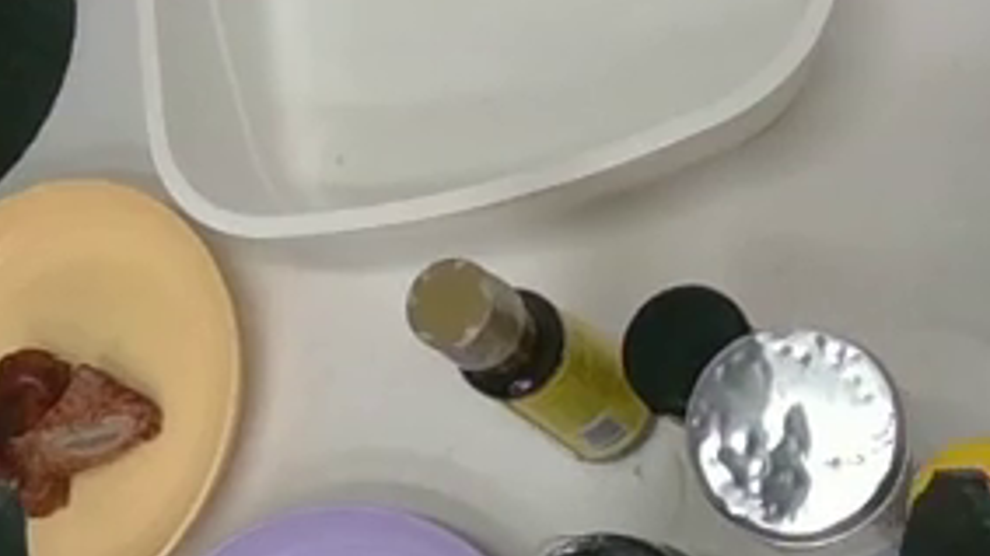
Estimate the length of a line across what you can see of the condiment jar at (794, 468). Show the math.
Real span ≈ 5.7 cm
Opposite edges: (780, 548), (819, 335)
Span in pixels = sqrt((819 - 780)^2 + (548 - 335)^2) = 217 px
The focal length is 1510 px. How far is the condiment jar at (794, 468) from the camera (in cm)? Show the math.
Distance from the camera = focal length * real span / span in pixels = 1510 * 5.7 / 217 = 39.7 cm
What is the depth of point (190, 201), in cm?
57.9
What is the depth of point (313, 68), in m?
0.671
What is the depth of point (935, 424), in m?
0.530
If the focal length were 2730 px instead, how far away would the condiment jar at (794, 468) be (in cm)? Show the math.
Distance from the camera = focal length * real span / span in pixels = 2730 * 5.7 / 217 = 71.7 cm
